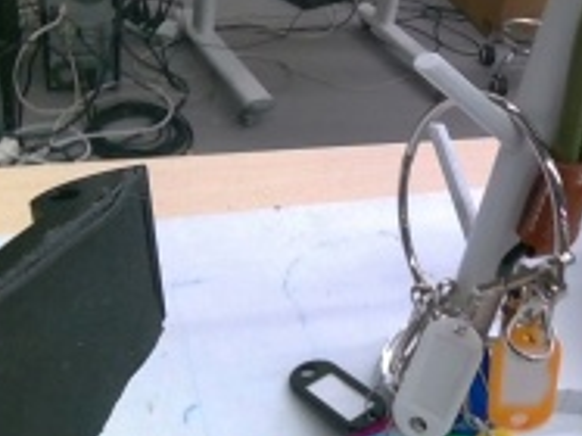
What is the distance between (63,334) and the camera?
0.250ft

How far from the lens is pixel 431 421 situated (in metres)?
0.24

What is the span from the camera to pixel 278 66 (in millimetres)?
1882

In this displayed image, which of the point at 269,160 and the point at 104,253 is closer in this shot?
the point at 104,253

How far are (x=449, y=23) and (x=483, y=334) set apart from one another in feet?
7.38

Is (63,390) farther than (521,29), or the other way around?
(521,29)

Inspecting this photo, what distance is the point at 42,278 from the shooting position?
0.07 meters

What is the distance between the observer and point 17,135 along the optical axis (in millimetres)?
1456

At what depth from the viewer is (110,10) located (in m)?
1.54

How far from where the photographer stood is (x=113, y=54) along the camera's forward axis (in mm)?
1606

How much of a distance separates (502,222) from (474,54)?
2054 mm

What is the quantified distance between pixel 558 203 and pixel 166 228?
0.21 meters

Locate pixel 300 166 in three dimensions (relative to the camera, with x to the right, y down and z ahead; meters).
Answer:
(0.007, -0.034, 0.444)

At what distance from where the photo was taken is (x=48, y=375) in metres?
0.07

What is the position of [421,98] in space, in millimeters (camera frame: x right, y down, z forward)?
(369, -338, 1862)

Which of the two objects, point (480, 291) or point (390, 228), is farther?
point (390, 228)

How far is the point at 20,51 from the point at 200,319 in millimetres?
1318

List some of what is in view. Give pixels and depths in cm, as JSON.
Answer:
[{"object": "white peg stand", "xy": [564, 20], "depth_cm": 17.7}]
